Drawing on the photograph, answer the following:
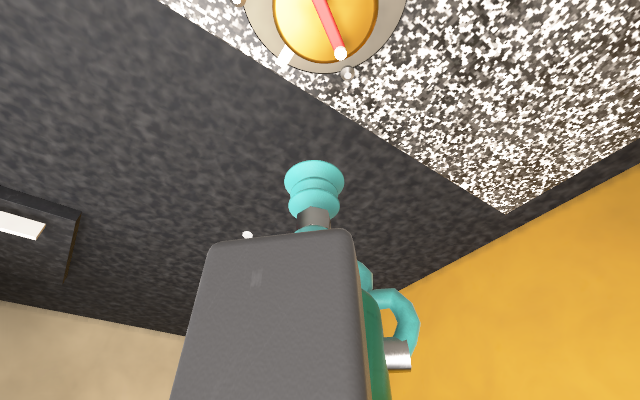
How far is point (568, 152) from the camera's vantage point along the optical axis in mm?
363

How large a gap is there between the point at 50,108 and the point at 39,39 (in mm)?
288

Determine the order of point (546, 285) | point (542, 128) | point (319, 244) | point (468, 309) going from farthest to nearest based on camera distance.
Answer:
point (468, 309) → point (546, 285) → point (542, 128) → point (319, 244)

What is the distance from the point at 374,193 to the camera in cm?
164.6

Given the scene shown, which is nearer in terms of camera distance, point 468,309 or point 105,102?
point 105,102

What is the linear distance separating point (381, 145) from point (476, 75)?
113.6cm

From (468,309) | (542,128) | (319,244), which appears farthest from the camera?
(468,309)

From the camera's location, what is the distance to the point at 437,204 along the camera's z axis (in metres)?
1.713

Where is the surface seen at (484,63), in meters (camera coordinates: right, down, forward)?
(0.145, -0.120, 0.286)

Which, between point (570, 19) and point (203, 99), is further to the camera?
point (203, 99)

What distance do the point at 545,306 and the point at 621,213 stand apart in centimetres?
54.8

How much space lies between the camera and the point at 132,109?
4.184ft

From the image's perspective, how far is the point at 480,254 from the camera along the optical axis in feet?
6.573

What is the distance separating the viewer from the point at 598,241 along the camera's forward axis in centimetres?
152.2

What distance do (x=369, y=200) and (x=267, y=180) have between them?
53.2 centimetres

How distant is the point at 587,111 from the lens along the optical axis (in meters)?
0.323

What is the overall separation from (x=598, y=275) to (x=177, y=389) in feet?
6.370

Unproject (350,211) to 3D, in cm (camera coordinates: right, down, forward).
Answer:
(16.4, 6.2, 175.1)

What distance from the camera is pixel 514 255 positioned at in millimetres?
1826

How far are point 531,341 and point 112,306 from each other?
2908 mm

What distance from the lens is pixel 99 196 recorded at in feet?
5.410

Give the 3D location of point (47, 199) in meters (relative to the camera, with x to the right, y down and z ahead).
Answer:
(-1.394, -0.003, 1.663)

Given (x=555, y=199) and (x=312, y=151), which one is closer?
(x=312, y=151)
